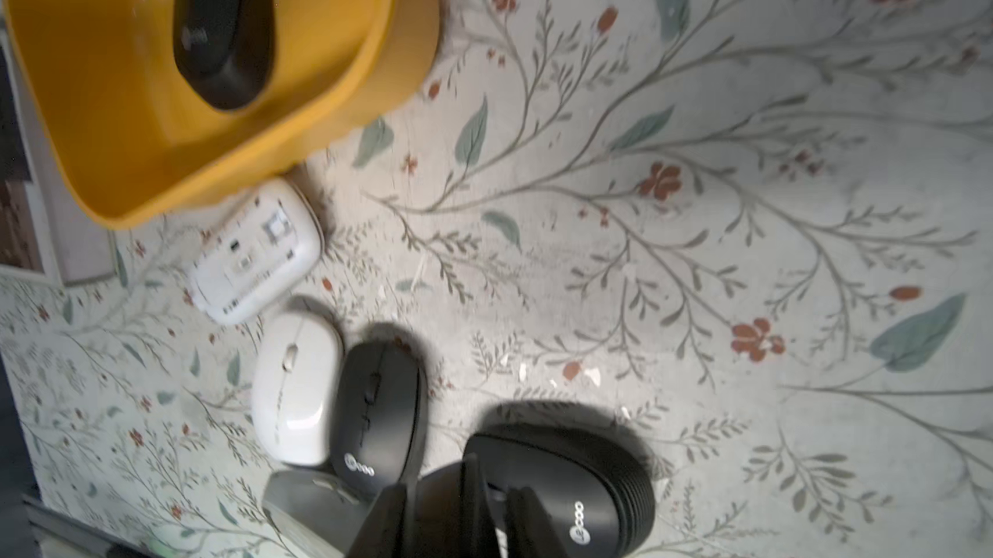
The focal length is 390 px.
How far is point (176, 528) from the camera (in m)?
0.386
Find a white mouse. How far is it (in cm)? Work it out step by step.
Location: (302, 353)
Endpoints: (284, 462), (304, 312)
Apparent span = √((304 − 284)² + (462 − 312)²) = 151 px
Physical span ≈ 9.5 cm
Distance from the camera = focal length × physical span / apparent span = 390 × 9.5 / 151 = 24.5 cm
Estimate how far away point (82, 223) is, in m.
0.315
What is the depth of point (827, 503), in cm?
17.2
